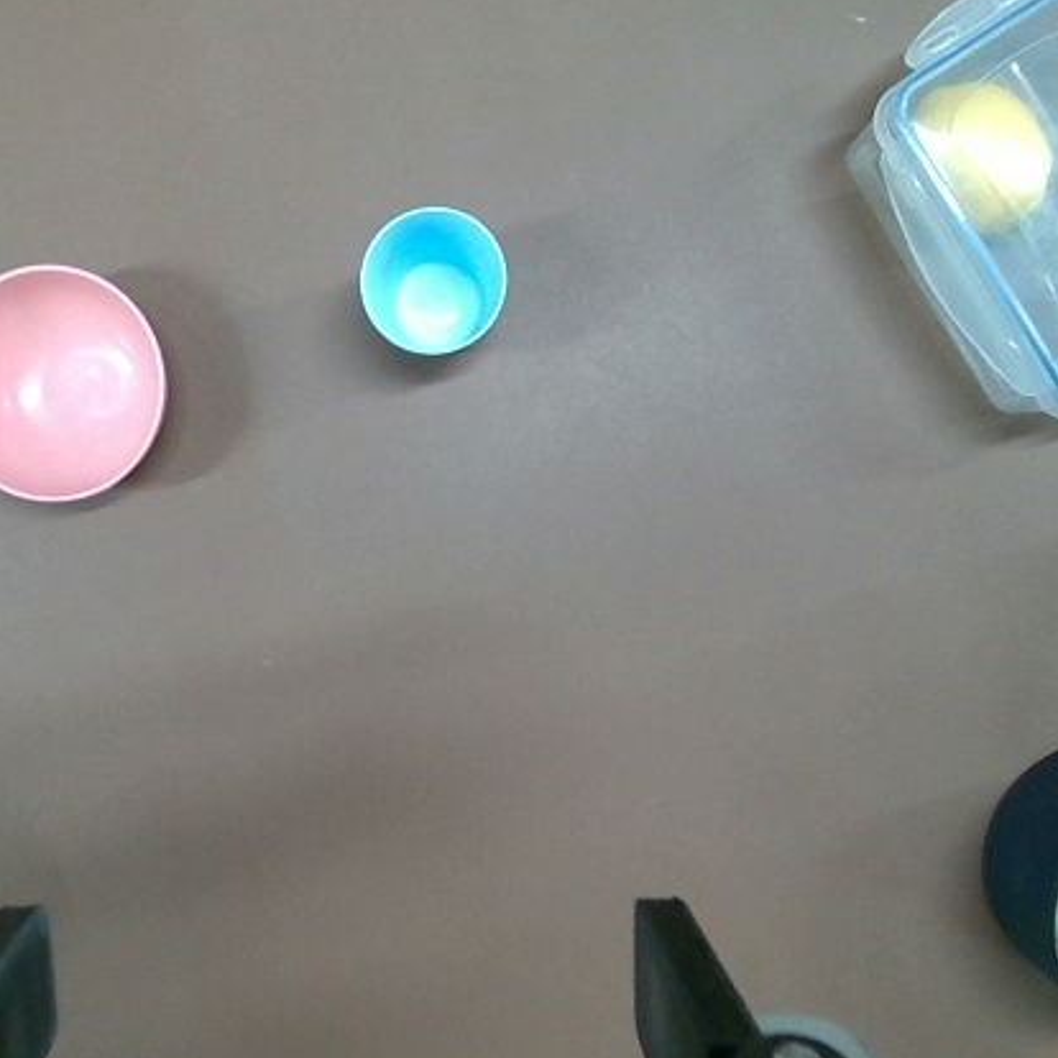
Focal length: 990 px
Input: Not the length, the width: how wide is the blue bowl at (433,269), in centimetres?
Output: ~8.2 centimetres
